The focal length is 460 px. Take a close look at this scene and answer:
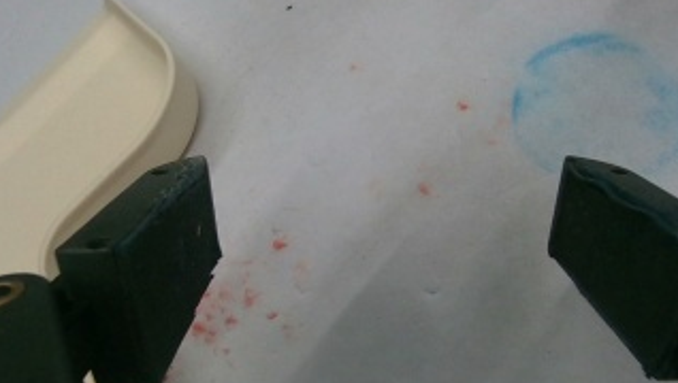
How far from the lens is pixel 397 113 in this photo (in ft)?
0.476

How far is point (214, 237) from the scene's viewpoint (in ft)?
0.347

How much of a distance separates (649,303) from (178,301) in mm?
81

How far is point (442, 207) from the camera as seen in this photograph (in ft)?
0.418

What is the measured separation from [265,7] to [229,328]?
125 millimetres

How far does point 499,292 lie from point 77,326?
0.297 ft

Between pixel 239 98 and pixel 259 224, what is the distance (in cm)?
5.2

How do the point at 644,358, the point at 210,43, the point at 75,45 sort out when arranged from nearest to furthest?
1. the point at 644,358
2. the point at 210,43
3. the point at 75,45

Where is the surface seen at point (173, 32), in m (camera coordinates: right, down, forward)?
(-0.069, -0.066, 0.198)

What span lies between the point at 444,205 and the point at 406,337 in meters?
0.037

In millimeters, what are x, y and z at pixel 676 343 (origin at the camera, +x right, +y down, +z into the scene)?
(51, 23, 65)

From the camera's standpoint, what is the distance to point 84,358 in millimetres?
73

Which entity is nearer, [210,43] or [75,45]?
[210,43]

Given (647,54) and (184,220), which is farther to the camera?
(647,54)

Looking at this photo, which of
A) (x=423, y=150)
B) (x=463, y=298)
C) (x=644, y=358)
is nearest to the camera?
(x=644, y=358)

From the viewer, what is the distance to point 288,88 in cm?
16.4

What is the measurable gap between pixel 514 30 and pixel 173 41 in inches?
5.27

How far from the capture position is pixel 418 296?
0.390 ft

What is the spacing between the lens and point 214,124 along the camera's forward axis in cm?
16.8

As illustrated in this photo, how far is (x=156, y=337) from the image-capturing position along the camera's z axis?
0.078 meters

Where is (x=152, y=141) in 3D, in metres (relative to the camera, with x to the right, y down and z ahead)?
(-0.059, -0.016, 0.150)

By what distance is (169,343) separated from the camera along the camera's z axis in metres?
0.083

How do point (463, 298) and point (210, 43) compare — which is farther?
point (210, 43)
